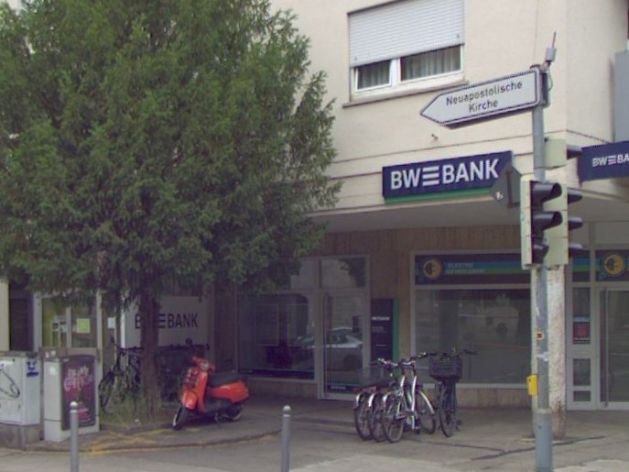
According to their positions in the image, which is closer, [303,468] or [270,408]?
[303,468]

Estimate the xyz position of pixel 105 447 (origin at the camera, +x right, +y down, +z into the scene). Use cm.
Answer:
(-273, 267, 1155)

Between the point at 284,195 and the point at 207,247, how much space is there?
1.35m

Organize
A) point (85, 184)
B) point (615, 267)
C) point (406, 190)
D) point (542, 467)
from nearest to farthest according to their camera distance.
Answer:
point (542, 467) < point (85, 184) < point (406, 190) < point (615, 267)

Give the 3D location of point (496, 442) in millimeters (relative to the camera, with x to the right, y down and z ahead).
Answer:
(2389, 2664, 12549)

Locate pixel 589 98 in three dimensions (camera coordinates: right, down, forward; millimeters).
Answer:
(3726, -1802, 13706)

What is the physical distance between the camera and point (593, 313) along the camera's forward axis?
56.9ft

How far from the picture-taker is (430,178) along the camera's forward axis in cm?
1417

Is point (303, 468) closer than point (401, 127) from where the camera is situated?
Yes

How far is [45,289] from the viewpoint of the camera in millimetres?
11952

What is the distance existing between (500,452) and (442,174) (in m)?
4.20

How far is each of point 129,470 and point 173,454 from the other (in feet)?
4.12

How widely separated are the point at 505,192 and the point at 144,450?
5.28 meters

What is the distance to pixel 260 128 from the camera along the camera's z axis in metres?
12.7

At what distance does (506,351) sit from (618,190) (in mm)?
4499

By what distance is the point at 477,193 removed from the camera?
13.9 m

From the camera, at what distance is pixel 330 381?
18505 mm

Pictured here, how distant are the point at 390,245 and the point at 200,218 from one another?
6942mm

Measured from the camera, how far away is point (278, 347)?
65.3 feet

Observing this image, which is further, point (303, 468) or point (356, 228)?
point (356, 228)

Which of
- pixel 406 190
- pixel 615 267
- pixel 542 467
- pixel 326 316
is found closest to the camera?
pixel 542 467

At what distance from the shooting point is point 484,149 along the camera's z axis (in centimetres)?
1370

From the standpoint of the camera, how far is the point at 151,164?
441 inches
